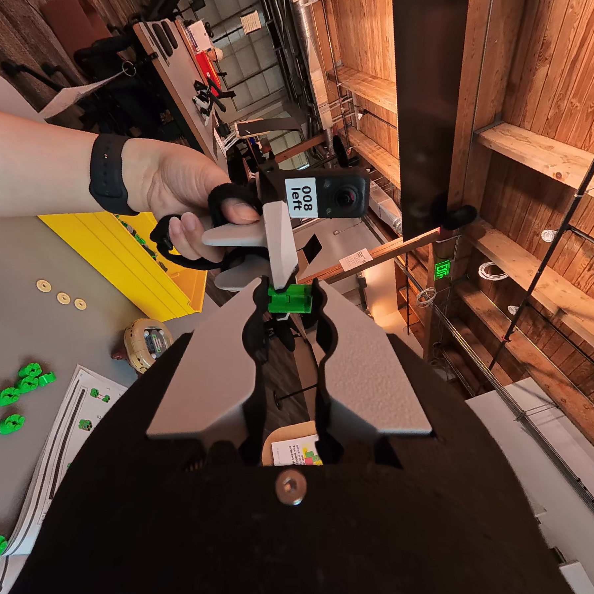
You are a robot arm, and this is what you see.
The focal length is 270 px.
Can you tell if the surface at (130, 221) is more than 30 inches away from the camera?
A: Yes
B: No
B
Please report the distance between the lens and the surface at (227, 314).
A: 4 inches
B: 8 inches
A
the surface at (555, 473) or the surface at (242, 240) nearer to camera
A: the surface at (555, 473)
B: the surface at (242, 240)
B
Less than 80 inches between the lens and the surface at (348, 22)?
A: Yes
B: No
B
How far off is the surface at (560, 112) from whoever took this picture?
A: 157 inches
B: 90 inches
B
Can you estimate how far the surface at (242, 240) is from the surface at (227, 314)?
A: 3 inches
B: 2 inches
A
